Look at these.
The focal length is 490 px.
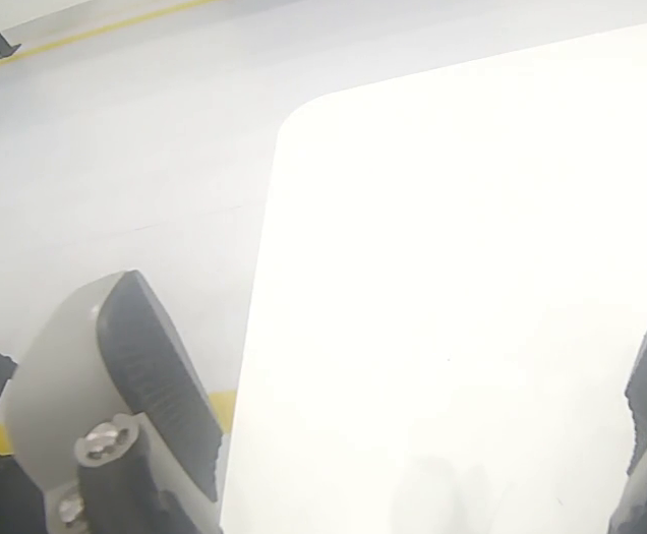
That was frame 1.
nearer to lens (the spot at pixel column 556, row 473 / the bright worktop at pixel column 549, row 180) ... the spot at pixel column 556, row 473
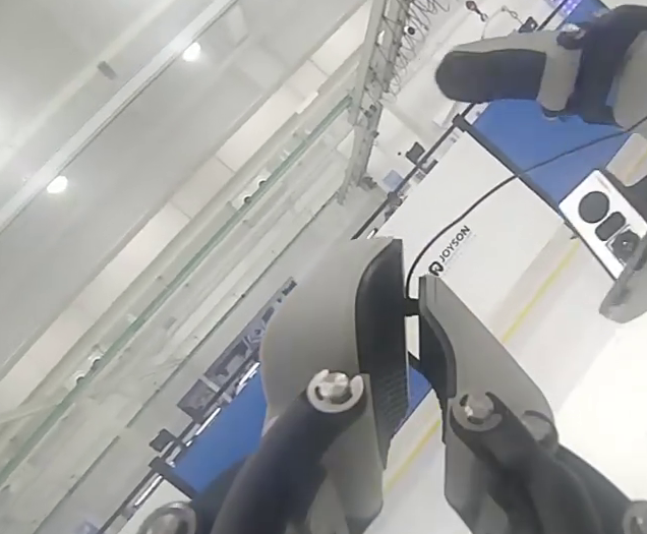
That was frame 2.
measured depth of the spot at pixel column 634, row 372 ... 50 cm
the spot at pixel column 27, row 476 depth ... 558 cm
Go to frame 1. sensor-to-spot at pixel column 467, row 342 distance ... 27 cm
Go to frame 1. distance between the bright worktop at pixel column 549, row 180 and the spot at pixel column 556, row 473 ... 20 cm
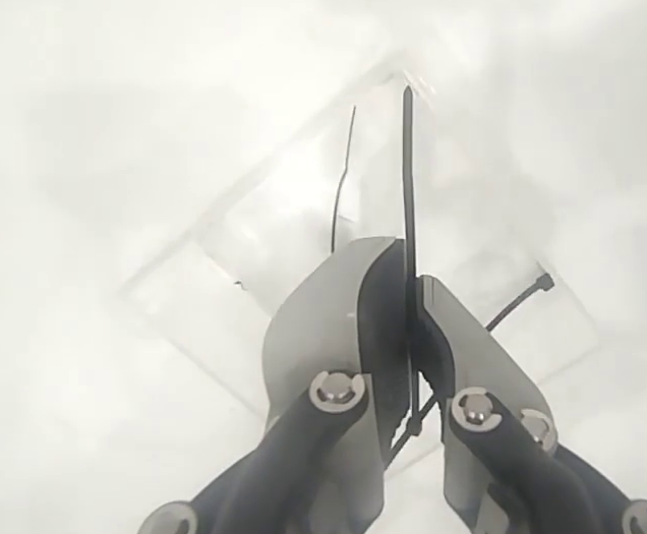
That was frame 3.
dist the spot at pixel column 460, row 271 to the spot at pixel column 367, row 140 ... 5 cm
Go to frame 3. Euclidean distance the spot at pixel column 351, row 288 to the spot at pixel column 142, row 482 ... 16 cm
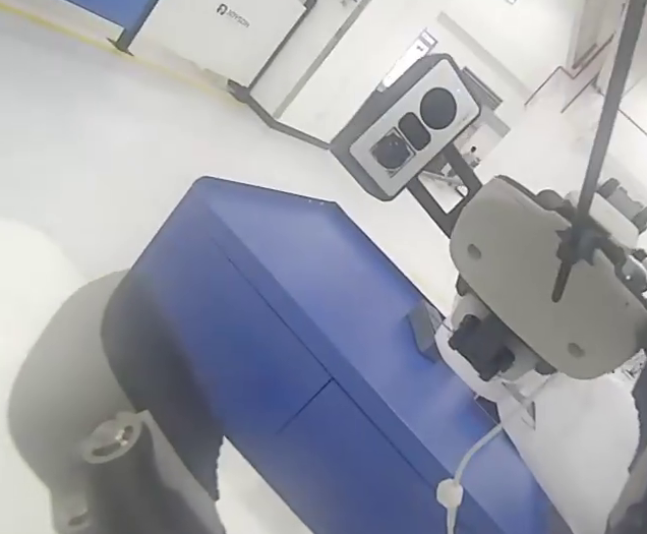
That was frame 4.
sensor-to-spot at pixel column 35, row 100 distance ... 244 cm
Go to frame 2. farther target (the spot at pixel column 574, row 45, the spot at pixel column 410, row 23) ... the spot at pixel column 410, row 23
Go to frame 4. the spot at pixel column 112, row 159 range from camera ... 249 cm
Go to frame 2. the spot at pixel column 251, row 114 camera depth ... 571 cm
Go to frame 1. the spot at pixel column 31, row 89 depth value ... 291 cm
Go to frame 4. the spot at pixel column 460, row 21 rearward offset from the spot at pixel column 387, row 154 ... 593 cm
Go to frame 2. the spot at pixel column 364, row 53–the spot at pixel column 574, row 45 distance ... 618 cm
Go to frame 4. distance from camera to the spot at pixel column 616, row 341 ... 11 cm
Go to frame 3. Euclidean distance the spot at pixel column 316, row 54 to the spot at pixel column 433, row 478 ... 17 cm
